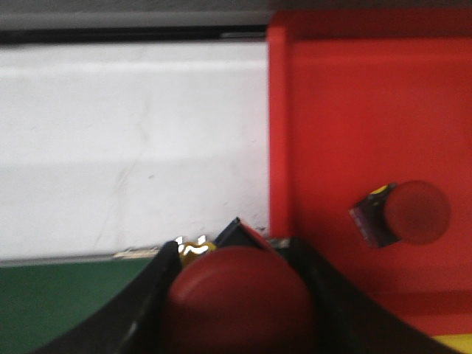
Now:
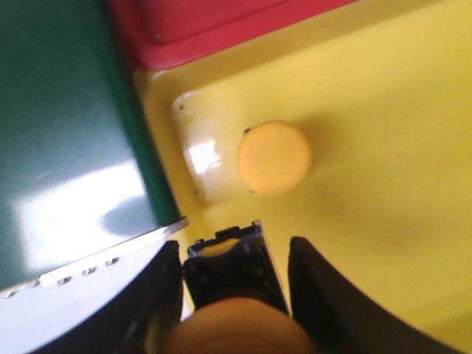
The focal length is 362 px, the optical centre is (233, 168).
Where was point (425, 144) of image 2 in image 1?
out of view
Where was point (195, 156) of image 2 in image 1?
out of view
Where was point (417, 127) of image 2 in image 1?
out of view
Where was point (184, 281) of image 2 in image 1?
on the gripper
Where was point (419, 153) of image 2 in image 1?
out of view
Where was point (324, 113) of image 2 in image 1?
out of view
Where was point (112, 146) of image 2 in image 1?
out of view
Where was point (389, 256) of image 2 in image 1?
out of view
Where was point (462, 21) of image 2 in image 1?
out of view
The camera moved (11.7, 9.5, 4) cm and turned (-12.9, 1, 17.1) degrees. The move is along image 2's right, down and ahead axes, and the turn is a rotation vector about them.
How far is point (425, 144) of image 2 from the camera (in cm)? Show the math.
Same point in image 1: out of view, so can't triangulate
Estimated depth ≈ 25.9 cm
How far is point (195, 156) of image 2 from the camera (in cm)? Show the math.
Same point in image 1: out of view, so can't triangulate
Estimated depth ≈ 25.6 cm
